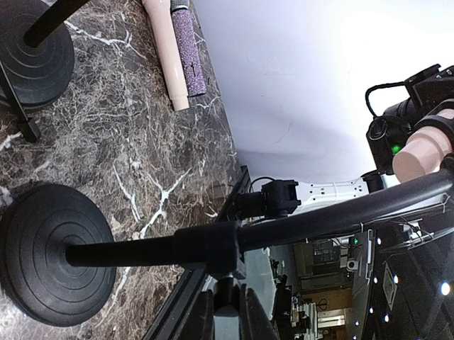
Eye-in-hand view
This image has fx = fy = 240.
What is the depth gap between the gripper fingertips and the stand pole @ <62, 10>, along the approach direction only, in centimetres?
8.4 cm
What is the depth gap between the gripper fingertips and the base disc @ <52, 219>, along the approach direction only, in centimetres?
5.6 cm
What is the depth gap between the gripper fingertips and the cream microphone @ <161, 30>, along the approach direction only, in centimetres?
34.1 cm
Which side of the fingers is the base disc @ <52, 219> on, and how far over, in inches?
left by 5.0 in
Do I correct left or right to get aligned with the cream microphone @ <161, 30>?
left
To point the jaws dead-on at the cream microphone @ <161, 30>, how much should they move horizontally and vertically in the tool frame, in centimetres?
left by 10.1 cm, then up by 15.7 cm
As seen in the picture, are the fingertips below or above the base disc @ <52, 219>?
below
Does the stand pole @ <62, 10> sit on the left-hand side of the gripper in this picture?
yep
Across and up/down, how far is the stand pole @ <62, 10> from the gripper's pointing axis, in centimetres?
left by 10.9 cm, then up by 13.9 cm
